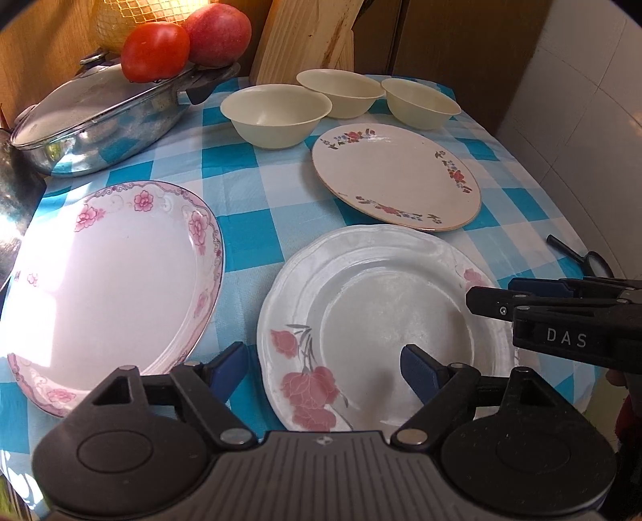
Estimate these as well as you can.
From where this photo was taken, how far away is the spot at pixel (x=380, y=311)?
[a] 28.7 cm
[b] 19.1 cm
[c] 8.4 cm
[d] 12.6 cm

b

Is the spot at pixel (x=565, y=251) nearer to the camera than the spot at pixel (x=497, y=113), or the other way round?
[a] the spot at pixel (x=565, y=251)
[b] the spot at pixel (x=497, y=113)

a

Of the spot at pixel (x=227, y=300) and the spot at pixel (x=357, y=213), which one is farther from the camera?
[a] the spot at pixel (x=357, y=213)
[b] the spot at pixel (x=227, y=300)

a

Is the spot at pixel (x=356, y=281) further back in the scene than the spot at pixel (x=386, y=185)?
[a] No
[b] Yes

a

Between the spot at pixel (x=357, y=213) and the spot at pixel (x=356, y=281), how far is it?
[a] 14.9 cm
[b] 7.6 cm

b

